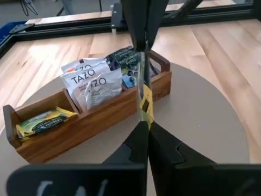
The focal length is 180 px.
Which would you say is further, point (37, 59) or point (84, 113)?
point (37, 59)

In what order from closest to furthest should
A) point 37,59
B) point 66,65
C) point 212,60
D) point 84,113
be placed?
point 84,113, point 66,65, point 212,60, point 37,59

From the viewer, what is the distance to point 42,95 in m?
0.348

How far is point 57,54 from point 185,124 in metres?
0.369

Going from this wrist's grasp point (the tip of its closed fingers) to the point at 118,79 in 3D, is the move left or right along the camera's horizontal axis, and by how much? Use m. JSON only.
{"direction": "left", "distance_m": 0.027}

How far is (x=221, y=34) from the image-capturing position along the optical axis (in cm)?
45.5

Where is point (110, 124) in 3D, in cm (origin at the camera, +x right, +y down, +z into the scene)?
(-3.1, 4.1, 27.4)

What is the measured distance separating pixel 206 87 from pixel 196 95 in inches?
1.12

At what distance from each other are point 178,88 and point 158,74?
0.208ft

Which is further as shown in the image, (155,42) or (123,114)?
(155,42)

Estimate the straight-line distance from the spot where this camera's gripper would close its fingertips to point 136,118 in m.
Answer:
0.176

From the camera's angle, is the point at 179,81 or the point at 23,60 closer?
the point at 179,81

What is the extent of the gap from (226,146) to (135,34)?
0.216 metres

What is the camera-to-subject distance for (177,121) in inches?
10.79

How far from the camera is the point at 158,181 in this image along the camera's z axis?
0.080 metres

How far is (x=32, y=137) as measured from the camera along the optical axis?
0.215 m

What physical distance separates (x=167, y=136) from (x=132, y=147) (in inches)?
0.77

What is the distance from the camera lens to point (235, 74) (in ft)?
1.114

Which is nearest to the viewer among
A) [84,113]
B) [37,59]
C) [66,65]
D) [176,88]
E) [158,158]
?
[158,158]

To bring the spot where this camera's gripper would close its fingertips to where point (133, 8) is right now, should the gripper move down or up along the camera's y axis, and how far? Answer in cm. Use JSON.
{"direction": "up", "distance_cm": 6.7}

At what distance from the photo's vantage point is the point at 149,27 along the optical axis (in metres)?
0.095

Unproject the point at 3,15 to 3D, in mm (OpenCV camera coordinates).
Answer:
(-2141, -1396, 2981)

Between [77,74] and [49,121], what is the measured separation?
0.076m

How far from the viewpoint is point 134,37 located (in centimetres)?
9.7

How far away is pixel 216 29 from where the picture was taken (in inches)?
18.88

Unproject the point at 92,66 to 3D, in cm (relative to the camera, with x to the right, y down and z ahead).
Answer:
(-5.7, -4.8, 26.4)

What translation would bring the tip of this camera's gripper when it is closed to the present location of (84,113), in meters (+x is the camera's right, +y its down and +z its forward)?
(-0.074, 0.001, 0.129)
